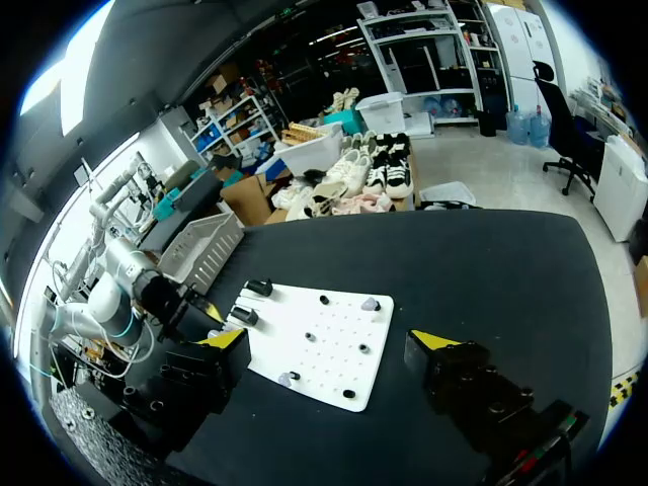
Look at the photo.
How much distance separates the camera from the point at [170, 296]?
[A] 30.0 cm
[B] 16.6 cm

[A] 30.0 cm

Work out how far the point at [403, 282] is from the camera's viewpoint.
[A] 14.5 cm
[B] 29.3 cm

[B] 29.3 cm

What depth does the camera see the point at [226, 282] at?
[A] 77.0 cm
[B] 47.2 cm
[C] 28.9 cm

[B] 47.2 cm

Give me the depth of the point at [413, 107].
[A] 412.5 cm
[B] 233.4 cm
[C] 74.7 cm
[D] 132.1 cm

[B] 233.4 cm

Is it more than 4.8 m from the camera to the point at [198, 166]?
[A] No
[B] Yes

[A] No

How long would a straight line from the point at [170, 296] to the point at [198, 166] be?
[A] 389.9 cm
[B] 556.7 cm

[A] 389.9 cm

